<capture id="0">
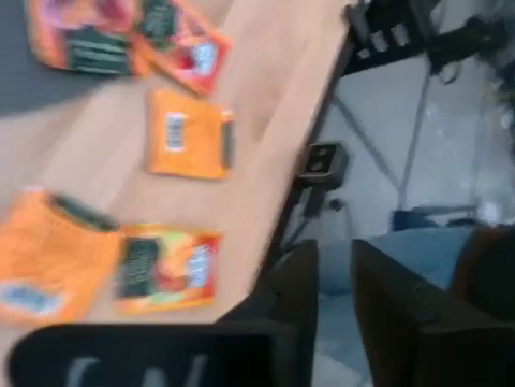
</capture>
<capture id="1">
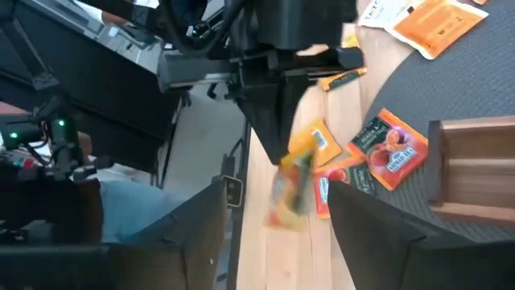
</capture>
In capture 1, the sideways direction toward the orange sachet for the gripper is right.
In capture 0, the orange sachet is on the left.
